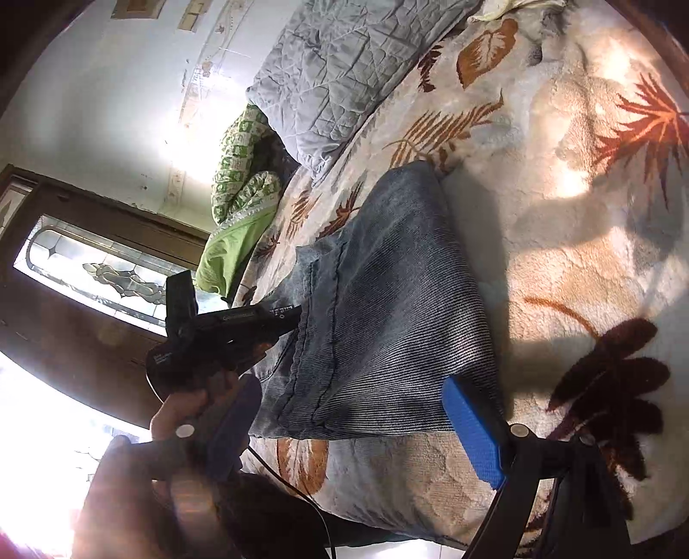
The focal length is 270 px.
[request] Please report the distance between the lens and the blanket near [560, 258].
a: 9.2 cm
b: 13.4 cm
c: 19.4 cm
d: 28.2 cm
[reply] a
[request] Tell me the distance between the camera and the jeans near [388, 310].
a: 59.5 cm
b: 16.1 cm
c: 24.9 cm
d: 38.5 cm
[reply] b
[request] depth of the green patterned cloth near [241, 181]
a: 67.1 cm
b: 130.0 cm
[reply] a
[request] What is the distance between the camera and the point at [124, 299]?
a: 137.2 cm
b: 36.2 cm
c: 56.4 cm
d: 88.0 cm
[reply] d
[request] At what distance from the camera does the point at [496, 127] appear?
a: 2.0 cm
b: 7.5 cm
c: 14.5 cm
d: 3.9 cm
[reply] c
